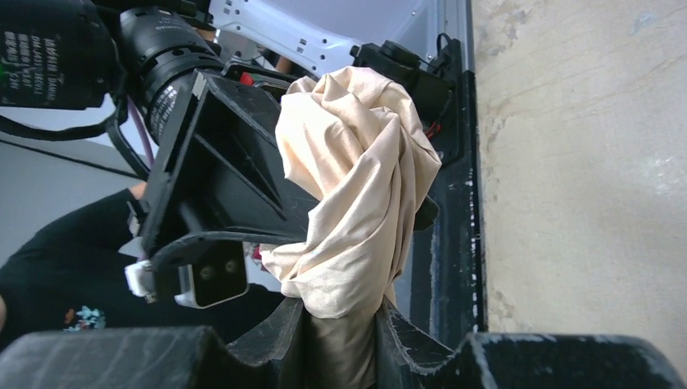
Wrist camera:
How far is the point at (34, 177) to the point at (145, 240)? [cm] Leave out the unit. 283.4
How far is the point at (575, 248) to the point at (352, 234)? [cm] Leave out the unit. 26.1
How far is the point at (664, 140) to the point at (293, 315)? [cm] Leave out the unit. 28.5
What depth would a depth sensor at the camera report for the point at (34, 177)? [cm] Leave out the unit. 228.4
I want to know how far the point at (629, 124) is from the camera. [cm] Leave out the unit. 26.8
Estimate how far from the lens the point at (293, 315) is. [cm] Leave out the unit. 10.4
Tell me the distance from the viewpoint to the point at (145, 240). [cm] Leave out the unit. 16.9
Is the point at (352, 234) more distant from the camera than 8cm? yes
